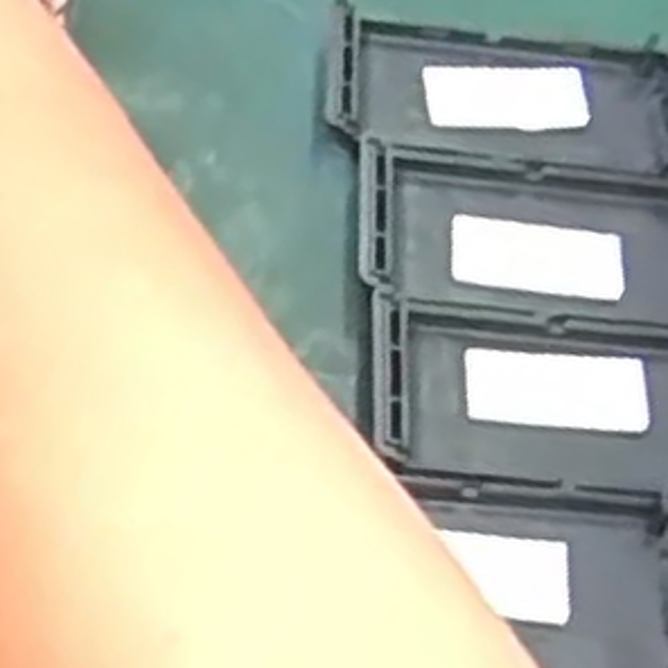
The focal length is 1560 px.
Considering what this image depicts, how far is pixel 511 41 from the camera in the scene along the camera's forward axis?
363 mm

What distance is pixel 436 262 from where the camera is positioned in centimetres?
32.7

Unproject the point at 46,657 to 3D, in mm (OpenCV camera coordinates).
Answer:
(-35, 40, 189)

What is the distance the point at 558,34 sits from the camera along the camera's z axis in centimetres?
36.6

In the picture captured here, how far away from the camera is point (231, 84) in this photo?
0.35 metres

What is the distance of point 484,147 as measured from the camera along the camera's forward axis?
1.137ft

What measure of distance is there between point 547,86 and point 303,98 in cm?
5.5

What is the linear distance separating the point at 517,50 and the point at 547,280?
0.06m

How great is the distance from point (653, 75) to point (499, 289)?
70 mm

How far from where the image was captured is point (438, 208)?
1.099 feet

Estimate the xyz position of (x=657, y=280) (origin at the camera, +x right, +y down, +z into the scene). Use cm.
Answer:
(6.7, -1.1, 33.6)

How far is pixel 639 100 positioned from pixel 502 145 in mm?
35

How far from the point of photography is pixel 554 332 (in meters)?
0.32

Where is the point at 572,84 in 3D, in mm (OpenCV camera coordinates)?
(53, -56, 359)

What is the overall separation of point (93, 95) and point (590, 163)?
4.72 inches

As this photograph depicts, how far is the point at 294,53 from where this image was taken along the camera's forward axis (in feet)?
1.16

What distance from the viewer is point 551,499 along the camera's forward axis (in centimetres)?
30.2
